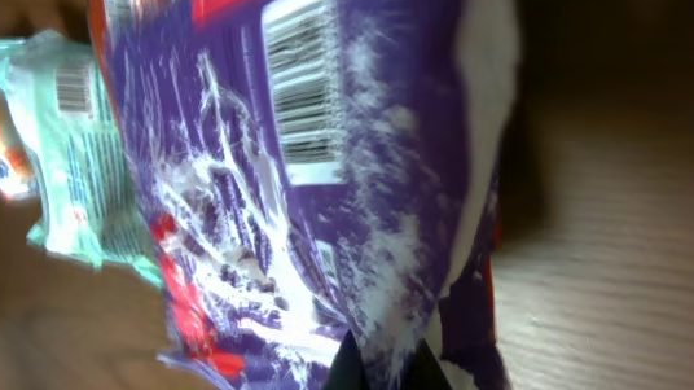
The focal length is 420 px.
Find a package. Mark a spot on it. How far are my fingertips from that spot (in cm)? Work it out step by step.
Where the fingertips would meet: at (373, 361), depth ≈ 9.5 cm
Package: at (91, 229), depth ≈ 19.5 cm
Ahead = object depth - fingertip depth = 19.5 - 9.5 = 10.0 cm
Right of the fingertips ≈ -13.3 cm
Down from the fingertips ≈ -2.4 cm
Straight-line distance = sqrt(ahead^2 + right^2 + down^2) = sqrt(10.0^2 + (-13.3)^2 + (-2.4)^2) = 16.8 cm
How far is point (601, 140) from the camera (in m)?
0.12
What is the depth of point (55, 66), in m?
0.17
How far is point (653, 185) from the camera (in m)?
0.12
